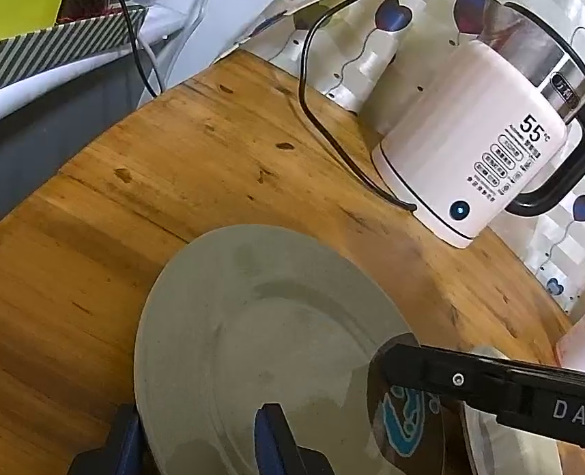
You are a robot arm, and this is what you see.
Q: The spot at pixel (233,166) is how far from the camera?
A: Roughly 0.267 metres
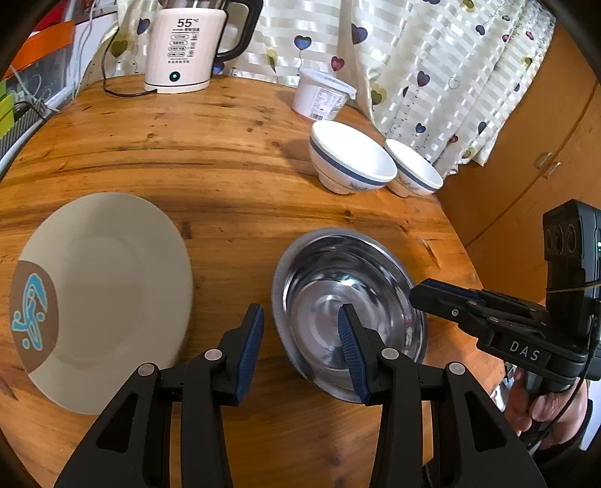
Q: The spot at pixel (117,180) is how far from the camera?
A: Roughly 0.173 metres
